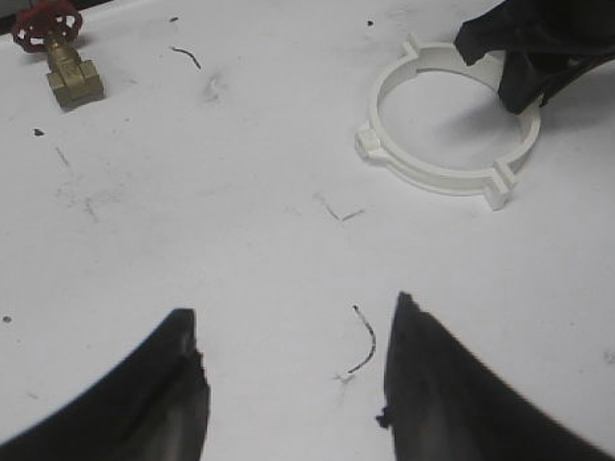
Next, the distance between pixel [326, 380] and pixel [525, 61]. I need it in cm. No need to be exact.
24 cm

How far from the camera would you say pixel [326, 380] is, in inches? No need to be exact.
14 in

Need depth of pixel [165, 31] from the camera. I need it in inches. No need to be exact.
20 in

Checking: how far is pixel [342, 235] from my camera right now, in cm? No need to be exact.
42 cm

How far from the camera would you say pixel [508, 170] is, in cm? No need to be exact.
42 cm

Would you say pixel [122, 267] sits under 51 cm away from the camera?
yes

